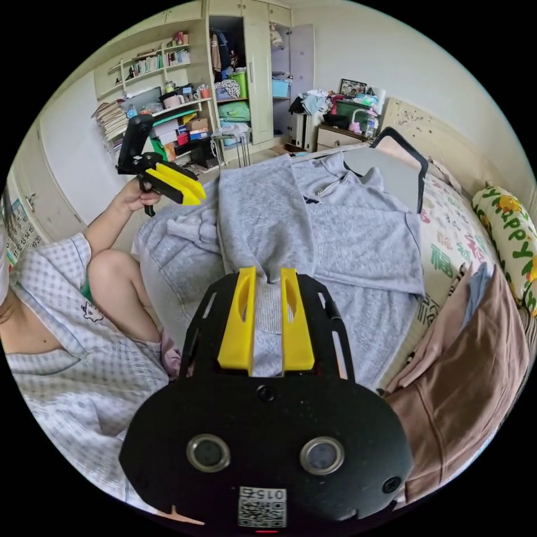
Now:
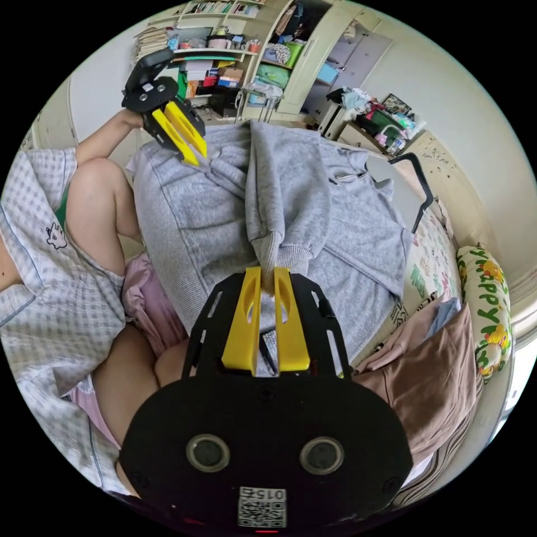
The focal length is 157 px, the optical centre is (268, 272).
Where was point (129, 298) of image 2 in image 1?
[168, 361]
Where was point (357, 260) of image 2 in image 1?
[357, 278]
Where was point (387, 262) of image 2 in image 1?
[396, 261]
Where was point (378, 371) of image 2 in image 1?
[410, 387]
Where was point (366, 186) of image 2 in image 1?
[352, 187]
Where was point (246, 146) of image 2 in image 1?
[216, 205]
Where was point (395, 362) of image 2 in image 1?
[430, 370]
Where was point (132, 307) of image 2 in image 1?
[172, 368]
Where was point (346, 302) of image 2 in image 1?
[355, 327]
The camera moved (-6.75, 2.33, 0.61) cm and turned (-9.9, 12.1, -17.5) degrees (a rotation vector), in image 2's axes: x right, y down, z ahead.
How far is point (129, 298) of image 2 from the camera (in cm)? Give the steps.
Match in image 1: (168, 361)
Lens distortion: too large to triangulate
Depth ≈ 33.5 cm
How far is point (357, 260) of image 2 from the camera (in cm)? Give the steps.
Match in image 1: (357, 278)
Lens distortion: too large to triangulate
Depth ≈ 26.1 cm
